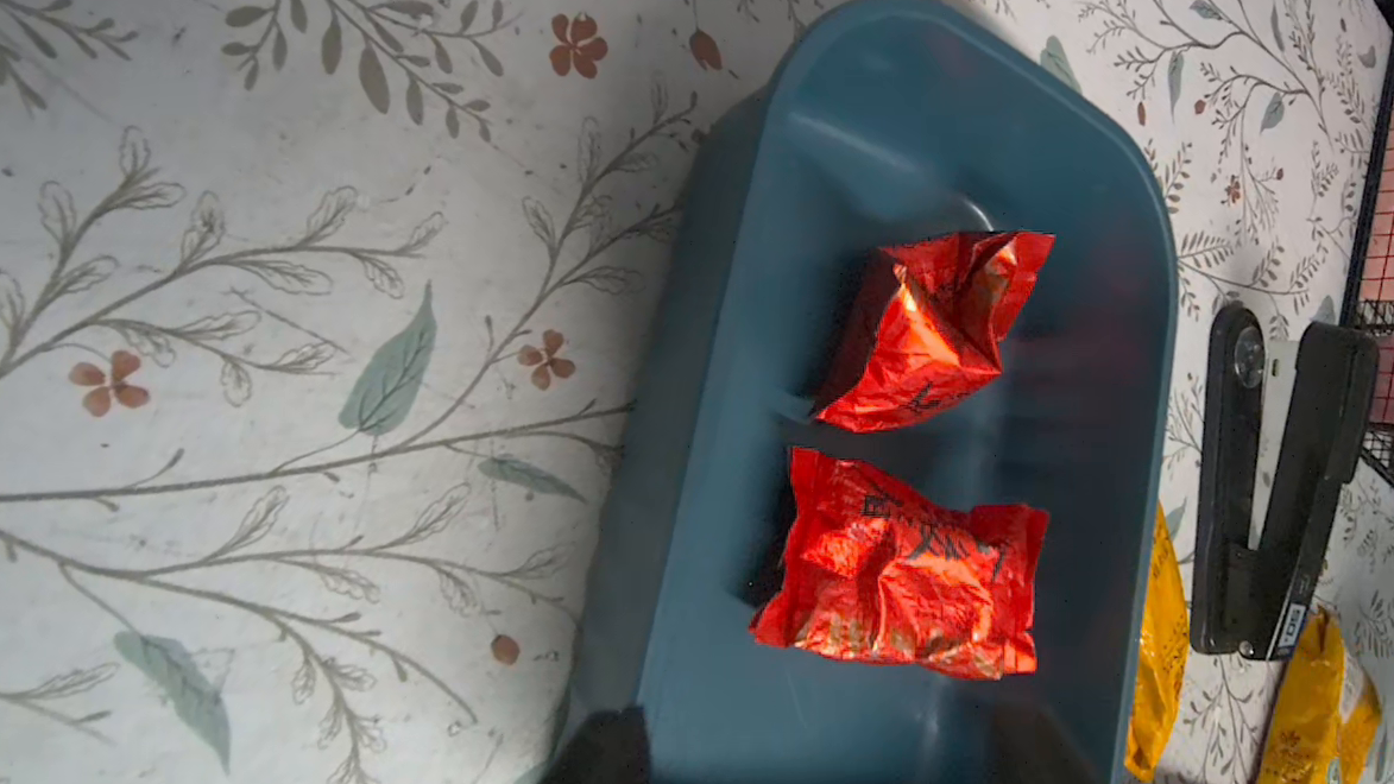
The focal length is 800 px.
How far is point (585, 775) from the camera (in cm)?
7.9
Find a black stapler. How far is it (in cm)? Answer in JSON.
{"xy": [1247, 614], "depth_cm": 37.1}
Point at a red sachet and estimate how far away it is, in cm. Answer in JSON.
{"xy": [906, 575], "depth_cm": 23.3}
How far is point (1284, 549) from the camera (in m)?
0.362
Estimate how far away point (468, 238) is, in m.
0.200
